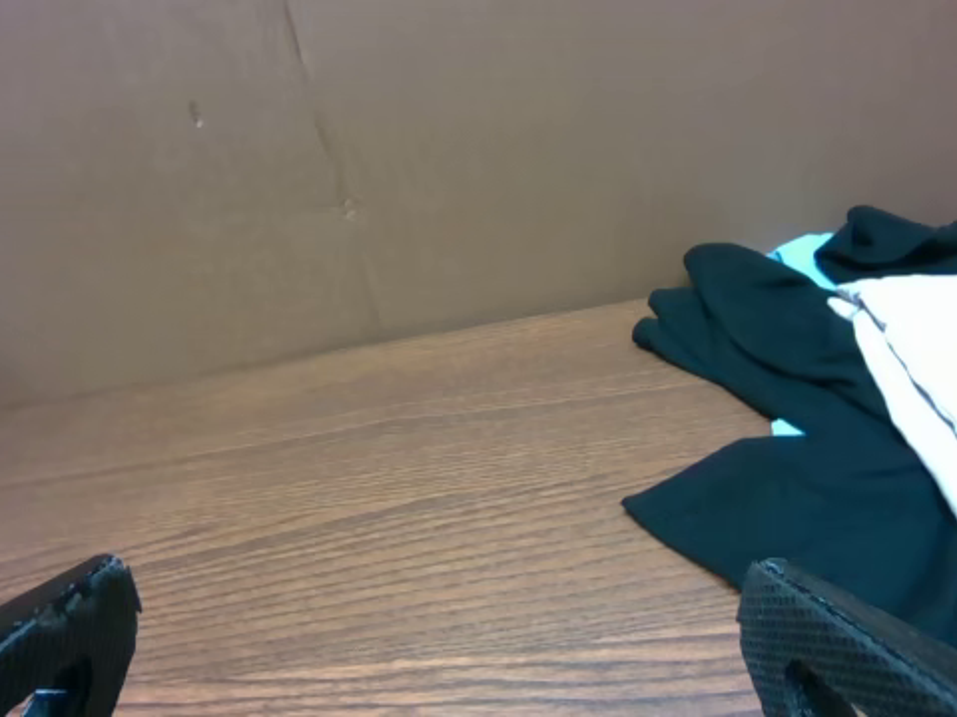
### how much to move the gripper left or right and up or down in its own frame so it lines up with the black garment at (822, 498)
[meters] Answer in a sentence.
Shift 0.192m to the right and 0.128m down.

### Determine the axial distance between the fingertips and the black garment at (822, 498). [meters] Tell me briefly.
About 0.193m along the axis.

